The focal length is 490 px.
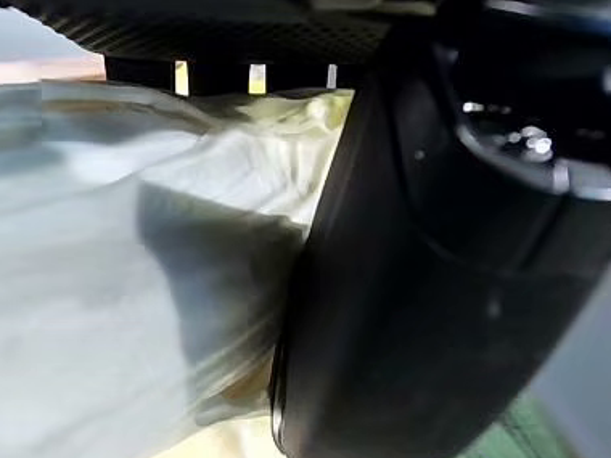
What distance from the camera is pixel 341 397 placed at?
0.233 ft

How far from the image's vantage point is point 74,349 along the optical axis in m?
0.075

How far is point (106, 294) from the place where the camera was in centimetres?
7.5

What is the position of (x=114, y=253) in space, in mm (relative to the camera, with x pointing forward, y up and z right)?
(75, -4, -30)

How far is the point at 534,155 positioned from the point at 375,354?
30 millimetres

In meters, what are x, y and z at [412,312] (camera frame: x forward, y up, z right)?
(0.057, -0.009, 0.012)

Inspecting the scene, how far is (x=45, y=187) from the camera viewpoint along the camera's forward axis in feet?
0.240

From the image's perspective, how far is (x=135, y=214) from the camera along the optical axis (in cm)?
7.6

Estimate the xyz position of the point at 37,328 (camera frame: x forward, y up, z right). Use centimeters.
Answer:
(7.3, -1.5, -4.0)

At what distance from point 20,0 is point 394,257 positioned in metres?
0.059

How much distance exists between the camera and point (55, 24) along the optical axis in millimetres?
71

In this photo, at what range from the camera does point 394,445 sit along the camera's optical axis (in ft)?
0.249

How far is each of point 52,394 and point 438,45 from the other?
2.87 inches

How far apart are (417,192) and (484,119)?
0.010 m

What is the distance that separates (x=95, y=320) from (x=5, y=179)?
0.085 ft

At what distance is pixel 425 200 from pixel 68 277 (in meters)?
0.055

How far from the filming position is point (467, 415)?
2.73 inches

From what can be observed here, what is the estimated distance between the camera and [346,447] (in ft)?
0.256
